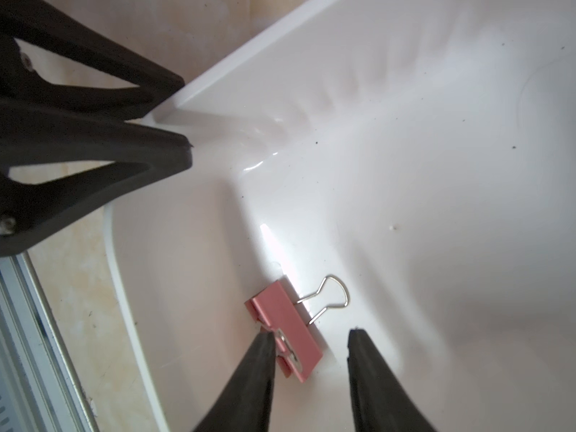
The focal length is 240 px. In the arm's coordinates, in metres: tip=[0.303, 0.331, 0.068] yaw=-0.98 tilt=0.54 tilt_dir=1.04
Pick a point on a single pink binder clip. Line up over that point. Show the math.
Single pink binder clip: at (286, 326)
Where the gripper would land: (331, 303)
Gap right in the picture ≈ -0.025 m
Gap up in the picture ≈ -0.011 m
Picture right, in the arm's axes = (cos(yaw), sin(yaw)) = (cos(-0.98), sin(-0.98)) = (0.557, -0.830)
Picture up, in the arm's axes = (-sin(yaw), cos(yaw)) = (0.830, 0.557)
Move = gap right × picture right + gap up × picture up = -0.025 × (0.557, -0.830) + (-0.011) × (0.830, 0.557) = (-0.023, 0.015) m
New position = tip + move = (0.303, 0.331) + (-0.023, 0.015) = (0.280, 0.346) m
Distance to move = √((-0.023)² + 0.015²) = 0.027 m
Lined up before the move (within 0.02 m)? 0.027 ≥ 0.02, so no
